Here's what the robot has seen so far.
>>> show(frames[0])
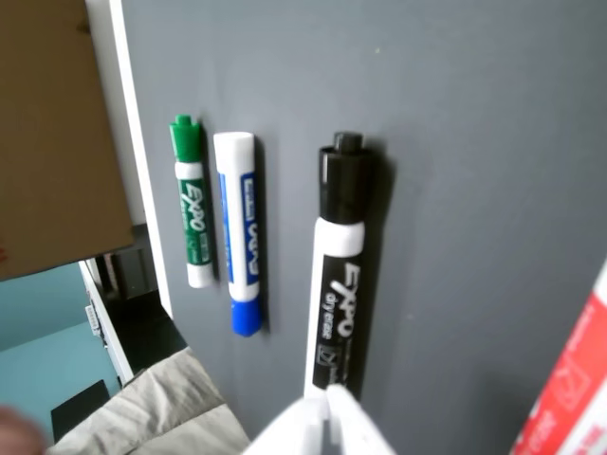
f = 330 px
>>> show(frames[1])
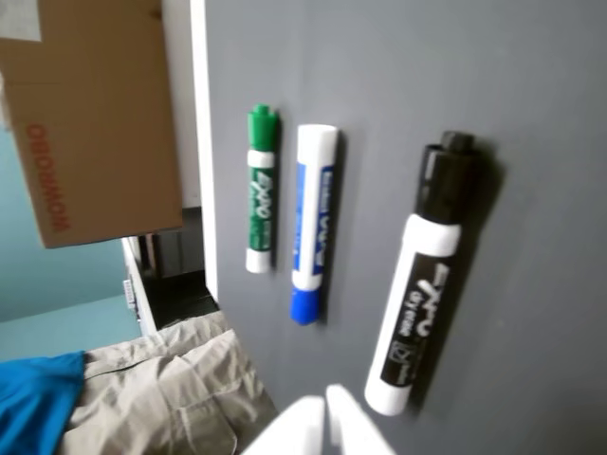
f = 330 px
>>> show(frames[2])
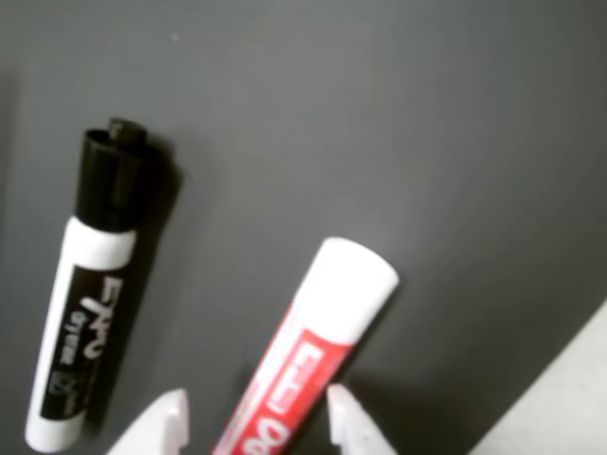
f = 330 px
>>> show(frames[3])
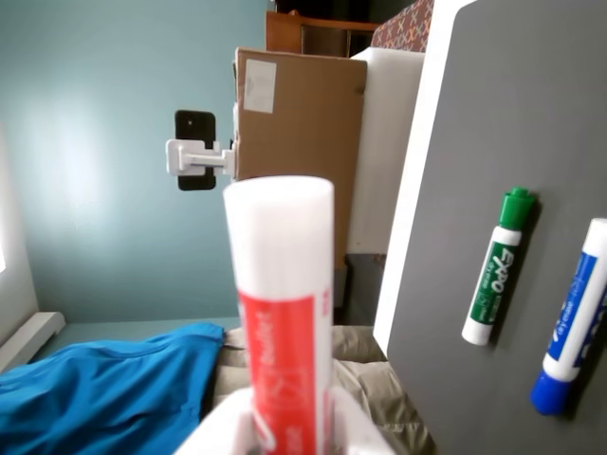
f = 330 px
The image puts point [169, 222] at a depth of 2661 mm.
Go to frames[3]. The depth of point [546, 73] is 204 mm.
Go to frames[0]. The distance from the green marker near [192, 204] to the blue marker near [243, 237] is 64 mm.
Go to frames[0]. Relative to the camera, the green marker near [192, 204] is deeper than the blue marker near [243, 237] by 45 mm.
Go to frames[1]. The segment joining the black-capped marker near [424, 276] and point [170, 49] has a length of 526 mm.
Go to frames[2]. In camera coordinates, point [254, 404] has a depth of 87 mm.
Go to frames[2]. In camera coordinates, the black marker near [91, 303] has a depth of 95 mm.
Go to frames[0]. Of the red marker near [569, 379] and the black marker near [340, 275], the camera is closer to the red marker.
